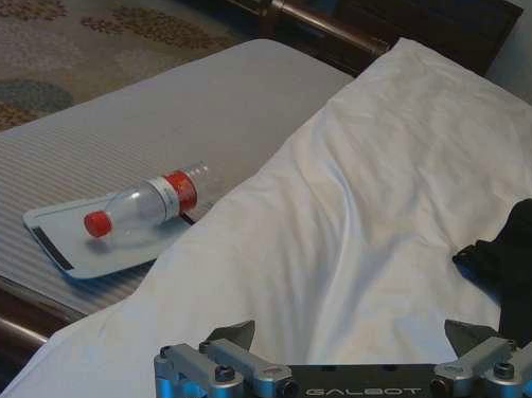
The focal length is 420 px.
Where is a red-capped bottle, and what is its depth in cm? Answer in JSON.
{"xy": [146, 202], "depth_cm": 56.7}
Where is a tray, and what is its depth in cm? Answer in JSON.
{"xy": [63, 252], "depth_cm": 50.6}
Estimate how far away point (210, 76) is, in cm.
110.8
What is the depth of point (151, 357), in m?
0.26
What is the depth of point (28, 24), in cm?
195.4
